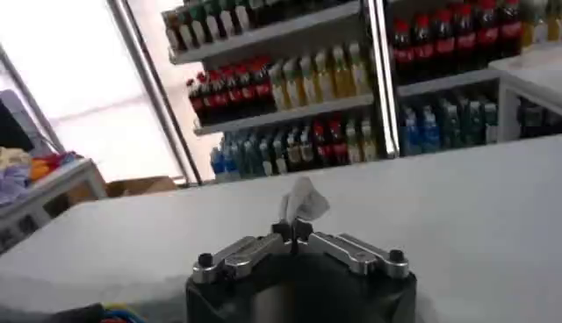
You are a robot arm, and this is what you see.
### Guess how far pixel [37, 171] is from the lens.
119.9 cm

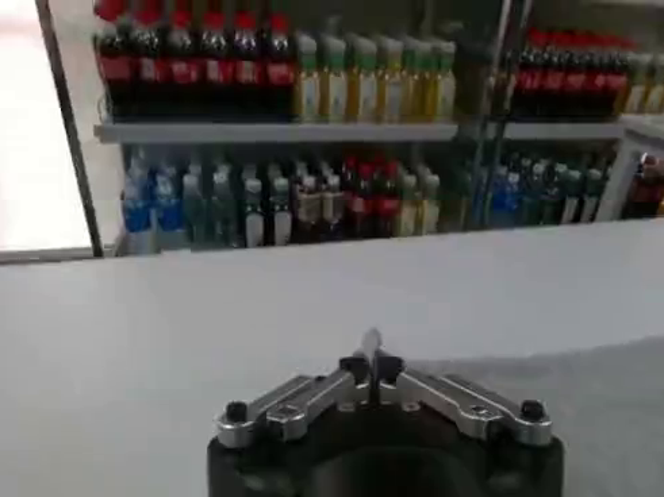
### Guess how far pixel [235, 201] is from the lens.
115.8 cm

